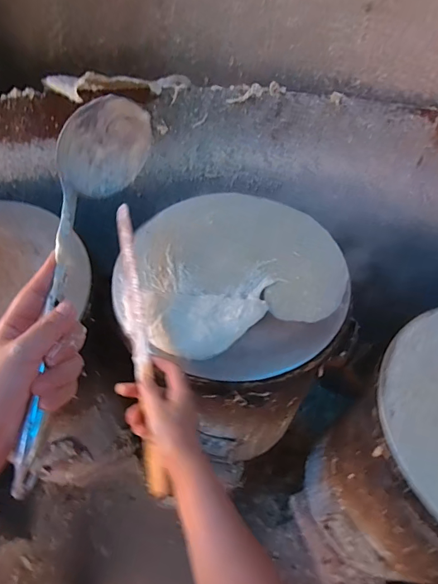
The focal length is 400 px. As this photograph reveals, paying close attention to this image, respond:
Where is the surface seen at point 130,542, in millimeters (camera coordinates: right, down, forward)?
(-281, 800, 1206)

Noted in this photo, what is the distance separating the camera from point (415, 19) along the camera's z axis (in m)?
0.714

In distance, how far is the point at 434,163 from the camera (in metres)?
0.792

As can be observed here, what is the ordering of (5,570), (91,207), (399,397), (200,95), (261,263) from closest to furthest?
(399,397), (261,263), (200,95), (91,207), (5,570)

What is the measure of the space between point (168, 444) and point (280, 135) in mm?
613

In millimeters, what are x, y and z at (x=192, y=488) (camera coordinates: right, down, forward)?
(-28, 210, 411)

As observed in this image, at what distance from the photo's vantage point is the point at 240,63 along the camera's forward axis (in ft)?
2.943

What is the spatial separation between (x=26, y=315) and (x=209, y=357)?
0.960ft

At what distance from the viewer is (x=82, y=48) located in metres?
1.039

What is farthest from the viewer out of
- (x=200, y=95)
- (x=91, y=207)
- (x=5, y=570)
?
(x=5, y=570)

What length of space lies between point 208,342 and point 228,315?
0.052 metres

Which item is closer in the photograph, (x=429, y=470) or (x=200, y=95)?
(x=429, y=470)

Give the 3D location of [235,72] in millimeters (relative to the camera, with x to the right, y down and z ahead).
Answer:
(33, -469, 913)

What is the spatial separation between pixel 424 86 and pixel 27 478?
0.872m

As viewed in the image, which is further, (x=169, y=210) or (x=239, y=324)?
(x=169, y=210)

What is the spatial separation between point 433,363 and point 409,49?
54.3cm

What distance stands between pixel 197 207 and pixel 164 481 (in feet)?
1.597

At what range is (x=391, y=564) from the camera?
66.1cm

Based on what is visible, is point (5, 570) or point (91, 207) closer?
point (91, 207)

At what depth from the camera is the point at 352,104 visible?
73.7cm

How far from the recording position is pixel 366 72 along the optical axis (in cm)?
80.0

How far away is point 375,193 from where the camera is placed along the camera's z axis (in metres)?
0.857

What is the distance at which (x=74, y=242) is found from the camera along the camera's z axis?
66.0 centimetres
